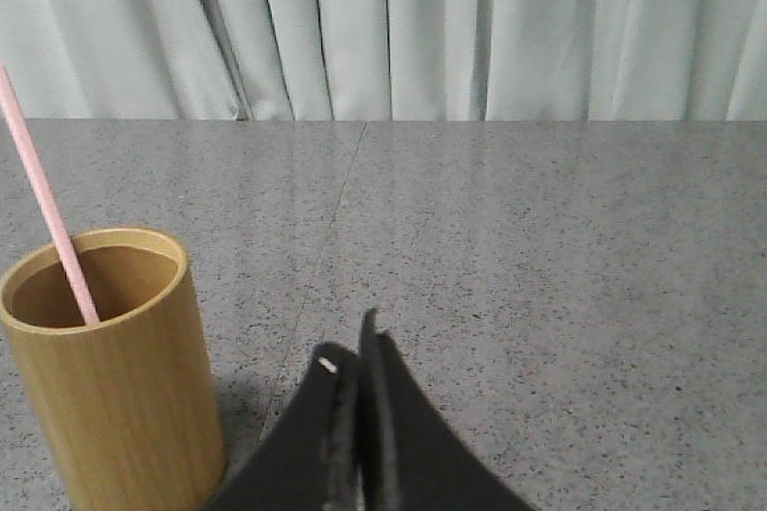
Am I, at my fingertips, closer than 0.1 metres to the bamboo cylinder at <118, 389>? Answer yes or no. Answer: no
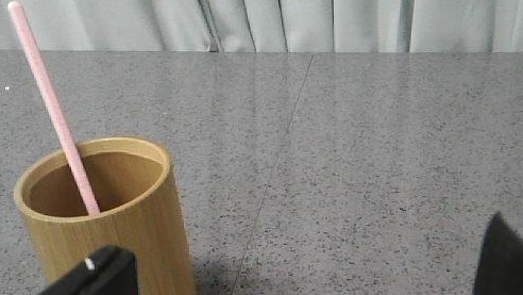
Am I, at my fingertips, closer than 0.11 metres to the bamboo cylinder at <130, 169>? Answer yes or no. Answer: no
